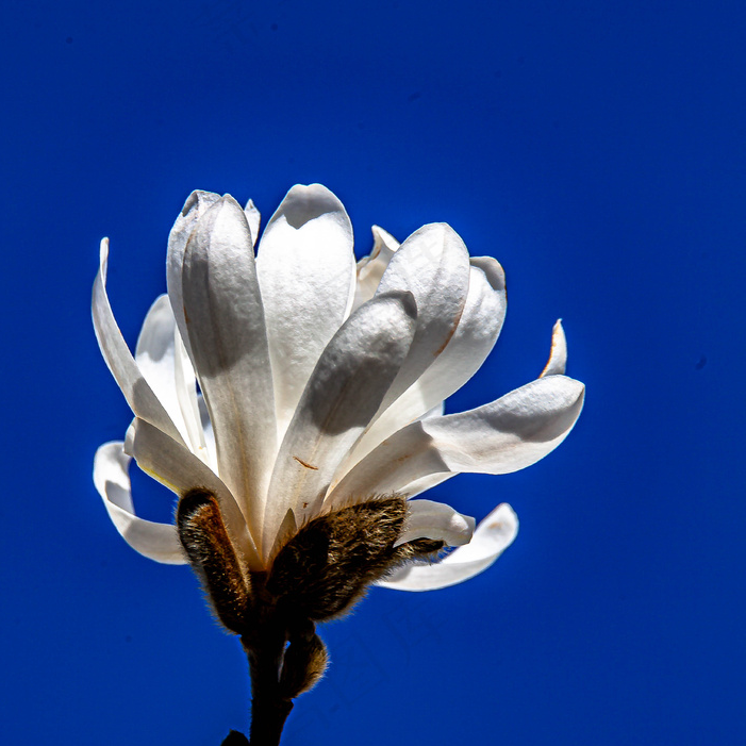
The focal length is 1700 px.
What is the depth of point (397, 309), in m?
0.243
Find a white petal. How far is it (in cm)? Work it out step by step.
Position in the image: (231, 352)
Endpoints: (213, 206), (259, 536)
Apparent size = √((259 - 213)² + (536 - 206)²) = 333 px
Real size ≈ 4.9 cm
Distance from the camera = focal length · real size / apparent size = 1700 · 4.9 / 333 = 25.0 cm
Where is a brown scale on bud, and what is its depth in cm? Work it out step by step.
Position in the image: (343, 557)
Endpoints: (274, 596), (405, 519)
Apparent size = √((405 - 274)² + (596 - 519)²) = 152 px
Real size ≈ 2.2 cm
Distance from the camera = focal length · real size / apparent size = 1700 · 2.2 / 152 = 24.6 cm
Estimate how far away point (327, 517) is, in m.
0.252
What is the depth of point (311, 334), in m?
0.264
